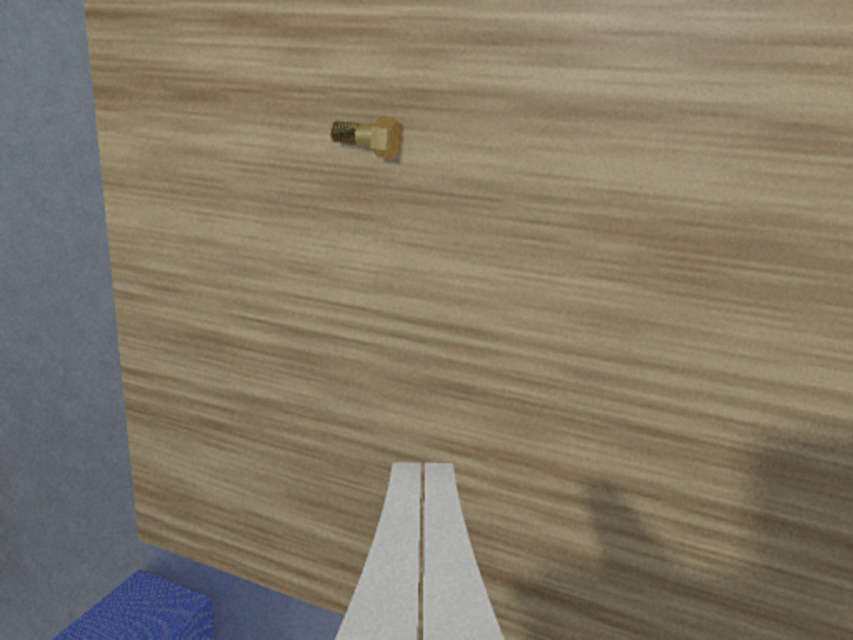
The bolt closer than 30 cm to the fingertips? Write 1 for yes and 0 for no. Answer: 1
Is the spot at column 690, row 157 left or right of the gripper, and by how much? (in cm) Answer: Right 10.3 cm
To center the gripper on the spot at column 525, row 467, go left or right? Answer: Right
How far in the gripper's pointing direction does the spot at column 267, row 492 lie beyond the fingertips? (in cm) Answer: Approx. 19.2 cm
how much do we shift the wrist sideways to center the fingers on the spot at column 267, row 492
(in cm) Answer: Left 9.6 cm
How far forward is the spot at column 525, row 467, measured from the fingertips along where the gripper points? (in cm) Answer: Approx. 14.7 cm
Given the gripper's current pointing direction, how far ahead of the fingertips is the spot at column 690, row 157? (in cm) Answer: Approx. 16.2 cm
